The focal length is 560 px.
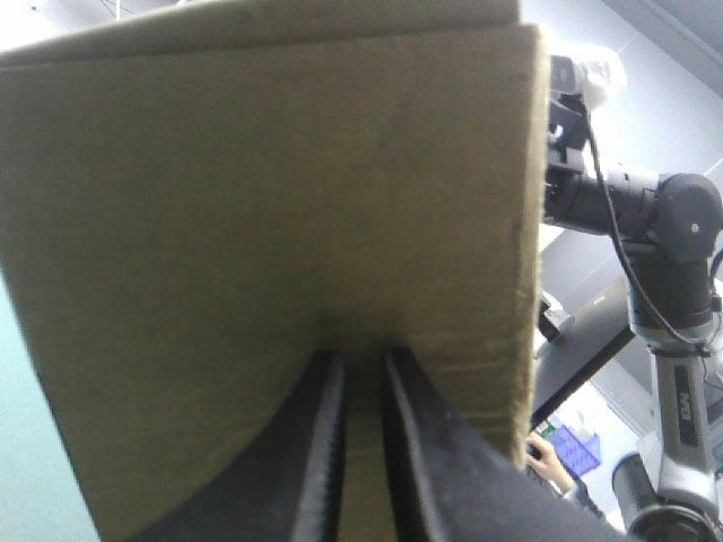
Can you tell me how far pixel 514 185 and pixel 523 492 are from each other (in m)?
0.058

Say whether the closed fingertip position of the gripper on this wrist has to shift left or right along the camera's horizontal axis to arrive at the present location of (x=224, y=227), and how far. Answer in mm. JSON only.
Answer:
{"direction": "left", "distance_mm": 28}

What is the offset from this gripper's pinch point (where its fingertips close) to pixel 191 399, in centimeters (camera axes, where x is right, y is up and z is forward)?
(-3.8, -0.3, 0.4)

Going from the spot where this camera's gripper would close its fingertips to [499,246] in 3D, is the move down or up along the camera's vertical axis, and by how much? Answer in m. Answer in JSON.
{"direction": "up", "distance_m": 0.031}

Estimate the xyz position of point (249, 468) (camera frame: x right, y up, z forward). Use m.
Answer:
(-0.014, -0.030, 0.075)

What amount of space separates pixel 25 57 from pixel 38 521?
0.453m

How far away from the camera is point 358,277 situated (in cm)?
11.2

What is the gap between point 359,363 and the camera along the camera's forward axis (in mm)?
118

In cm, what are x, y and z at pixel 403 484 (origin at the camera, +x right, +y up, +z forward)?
(0.7, -3.8, 8.9)

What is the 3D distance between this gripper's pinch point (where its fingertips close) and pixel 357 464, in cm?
2.0

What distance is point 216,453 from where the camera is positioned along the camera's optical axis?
0.128 metres

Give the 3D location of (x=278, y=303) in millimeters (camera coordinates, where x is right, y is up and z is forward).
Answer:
(-16, -12, 114)

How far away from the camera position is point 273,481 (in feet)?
0.233

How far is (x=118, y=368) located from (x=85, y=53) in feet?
0.214

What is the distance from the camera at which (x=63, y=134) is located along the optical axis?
4.11 inches

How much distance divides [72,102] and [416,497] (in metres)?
0.088

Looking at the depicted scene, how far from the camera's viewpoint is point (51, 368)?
124 millimetres

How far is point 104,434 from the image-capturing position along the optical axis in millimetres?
130

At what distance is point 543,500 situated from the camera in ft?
0.213

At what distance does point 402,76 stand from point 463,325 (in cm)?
5.2

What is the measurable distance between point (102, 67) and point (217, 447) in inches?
3.29

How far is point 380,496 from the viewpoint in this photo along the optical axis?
12.8cm
